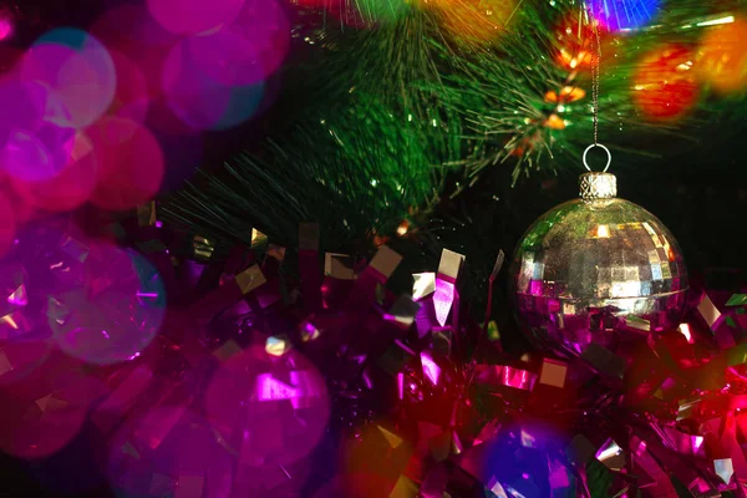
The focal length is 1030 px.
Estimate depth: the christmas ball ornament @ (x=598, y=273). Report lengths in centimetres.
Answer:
36
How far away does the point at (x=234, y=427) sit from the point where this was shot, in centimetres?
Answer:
30
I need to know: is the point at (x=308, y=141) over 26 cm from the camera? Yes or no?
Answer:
yes
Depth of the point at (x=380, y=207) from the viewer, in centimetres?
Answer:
43
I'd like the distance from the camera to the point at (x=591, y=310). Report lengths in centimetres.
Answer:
36
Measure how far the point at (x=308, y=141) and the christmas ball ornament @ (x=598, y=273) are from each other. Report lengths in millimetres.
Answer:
129
